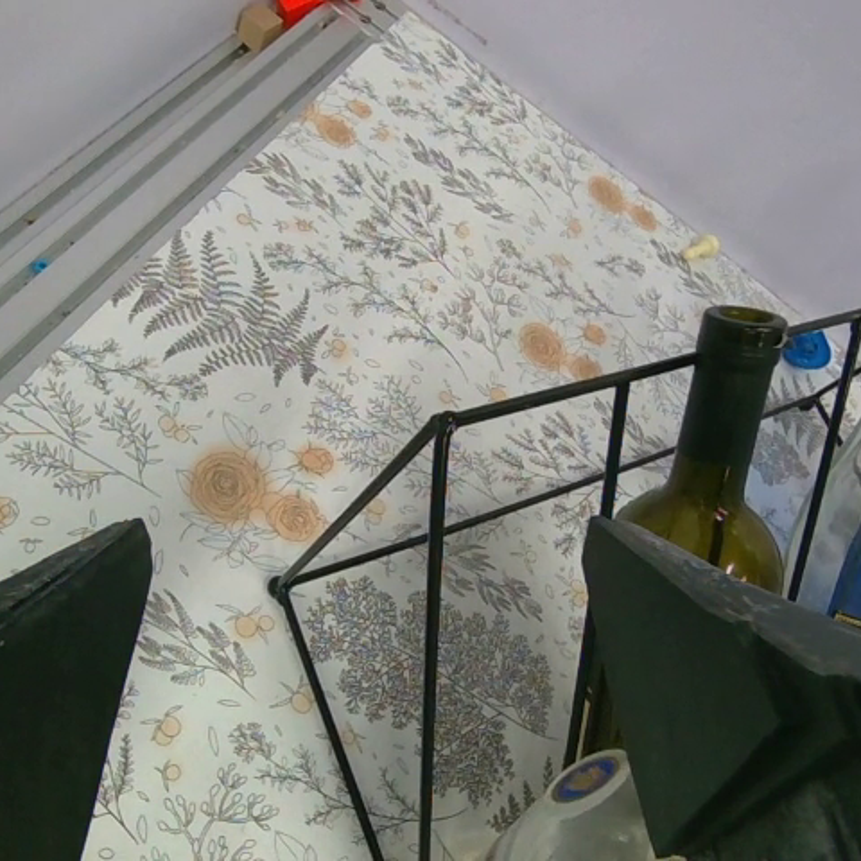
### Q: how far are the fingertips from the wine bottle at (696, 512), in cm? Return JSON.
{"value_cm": 20.3}

